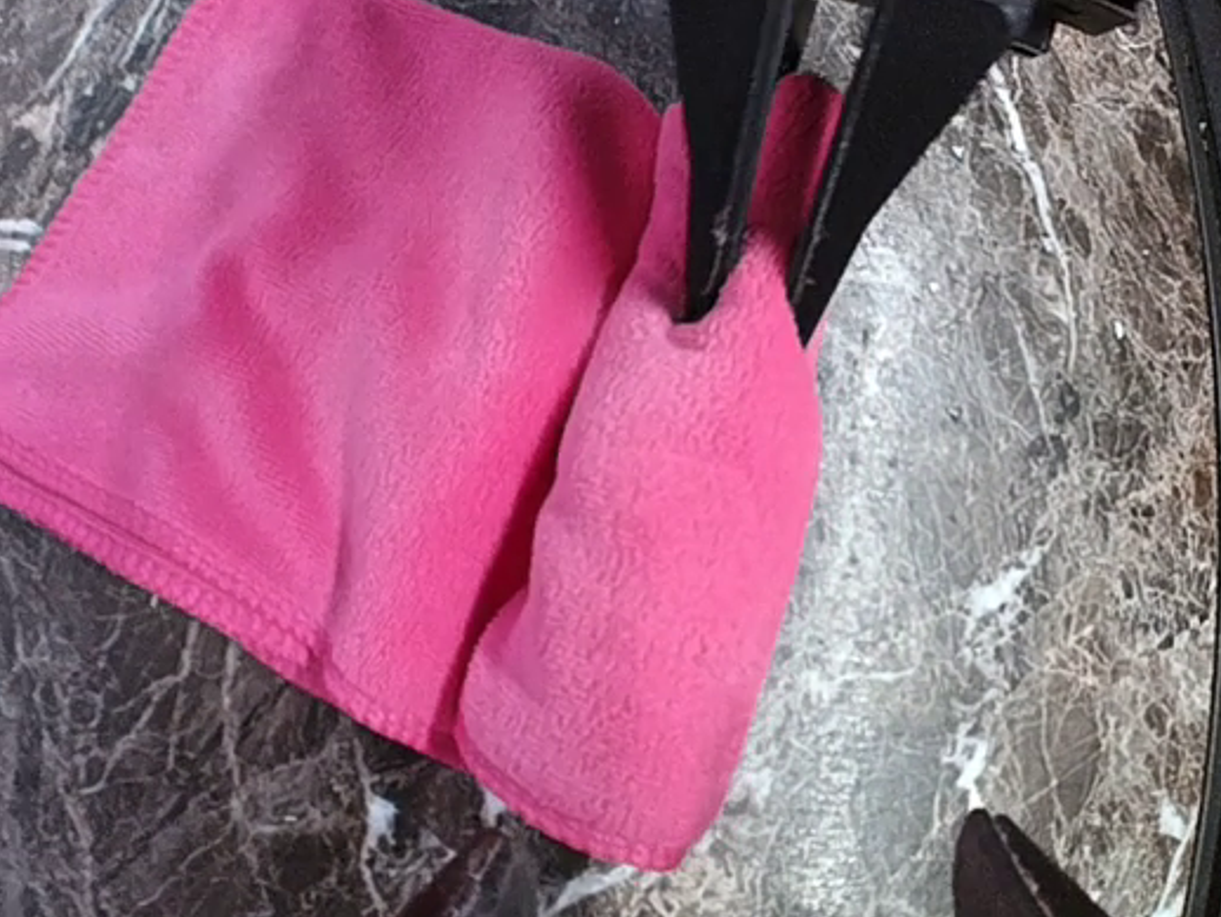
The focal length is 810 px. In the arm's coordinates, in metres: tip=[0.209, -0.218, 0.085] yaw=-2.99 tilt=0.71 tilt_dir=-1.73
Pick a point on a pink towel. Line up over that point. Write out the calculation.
Pink towel: at (293, 338)
Spot straight below the gripper: (699, 819)
Error right in the picture ≈ -0.079 m
Error up in the picture ≈ 0.087 m
Picture right, in the arm's axes = (cos(yaw), sin(yaw)) = (cos(-2.99), sin(-2.99)) = (-0.989, -0.151)
Picture up, in the arm's axes = (-sin(yaw), cos(yaw)) = (0.151, -0.989)
Move = error right · picture right + error up · picture up = -0.079 · (-0.989, -0.151) + 0.087 · (0.151, -0.989) = (0.091, -0.074) m
Goal = tip + move = (0.209, -0.218) + (0.091, -0.074) = (0.300, -0.292) m
Length of the move = √(0.091² + (-0.074)²) = 0.117 m
Lined up to begin with (within 0.02 m)? 0.117 ≥ 0.02, so no
